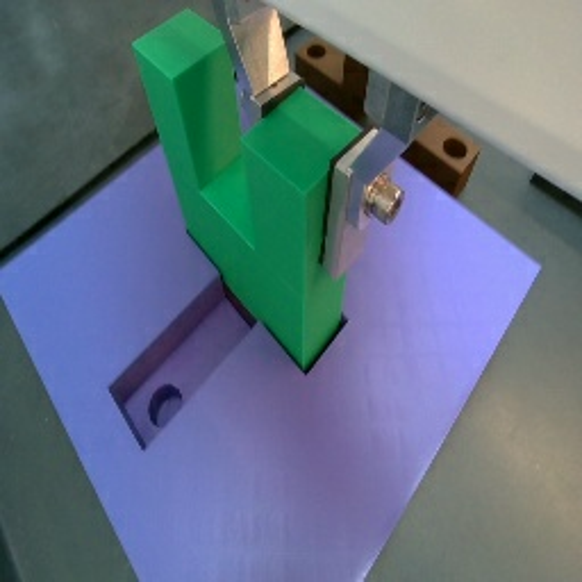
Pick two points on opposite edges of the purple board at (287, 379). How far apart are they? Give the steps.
Actual size: about 23.9 cm
Edges: (41, 239), (428, 460)
Size in the image = sqrt((428 - 41)^2 + (460 - 239)^2) = 446 px
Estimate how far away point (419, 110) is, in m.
0.094
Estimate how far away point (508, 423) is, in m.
0.220
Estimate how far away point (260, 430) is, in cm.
16.9
